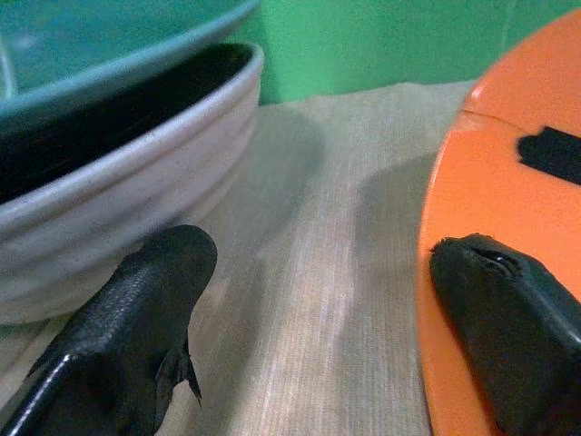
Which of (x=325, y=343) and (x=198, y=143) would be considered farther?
(x=325, y=343)

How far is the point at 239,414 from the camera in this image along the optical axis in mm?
103

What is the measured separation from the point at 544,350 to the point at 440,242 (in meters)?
0.040

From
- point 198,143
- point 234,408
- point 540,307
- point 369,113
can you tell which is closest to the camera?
point 540,307

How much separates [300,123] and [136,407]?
217 mm

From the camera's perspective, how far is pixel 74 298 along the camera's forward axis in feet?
0.279

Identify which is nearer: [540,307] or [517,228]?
[540,307]

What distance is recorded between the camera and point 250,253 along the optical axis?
0.157 m

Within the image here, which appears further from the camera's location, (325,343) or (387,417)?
(325,343)

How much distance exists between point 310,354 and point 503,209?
0.250 ft

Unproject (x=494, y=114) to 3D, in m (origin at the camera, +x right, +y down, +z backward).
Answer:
(0.069, -0.036, -0.127)

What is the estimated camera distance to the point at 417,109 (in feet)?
0.767

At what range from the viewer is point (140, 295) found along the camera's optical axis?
0.214 feet

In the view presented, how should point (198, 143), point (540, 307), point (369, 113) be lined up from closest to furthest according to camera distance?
point (540, 307), point (198, 143), point (369, 113)

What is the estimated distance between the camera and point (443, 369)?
0.085 m

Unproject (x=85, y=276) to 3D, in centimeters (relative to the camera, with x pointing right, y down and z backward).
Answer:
(-4.7, 1.3, -8.2)

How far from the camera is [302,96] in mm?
282

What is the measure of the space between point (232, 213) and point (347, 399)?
0.357 feet

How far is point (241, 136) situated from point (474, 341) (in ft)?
0.254

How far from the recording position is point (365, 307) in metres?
0.122

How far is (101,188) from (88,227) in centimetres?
1.0

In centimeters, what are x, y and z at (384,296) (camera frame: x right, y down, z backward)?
(3.0, 2.6, -12.4)

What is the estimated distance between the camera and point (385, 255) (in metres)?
0.139
